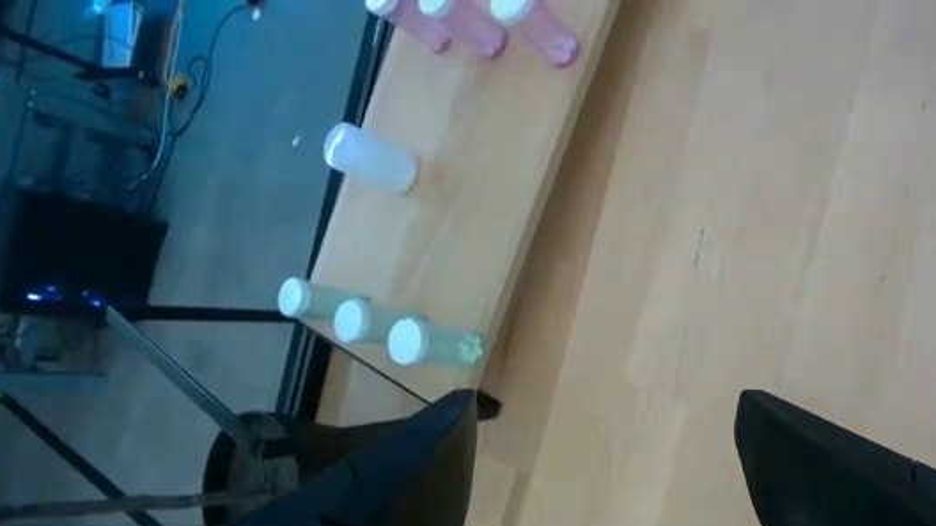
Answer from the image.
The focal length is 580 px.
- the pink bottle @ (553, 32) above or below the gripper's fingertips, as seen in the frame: above
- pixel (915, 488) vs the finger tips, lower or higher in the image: lower
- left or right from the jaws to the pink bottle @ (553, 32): left
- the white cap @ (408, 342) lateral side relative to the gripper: left
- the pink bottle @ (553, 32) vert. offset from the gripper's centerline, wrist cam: up by 0.105 m
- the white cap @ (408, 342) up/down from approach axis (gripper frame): down by 0.067 m
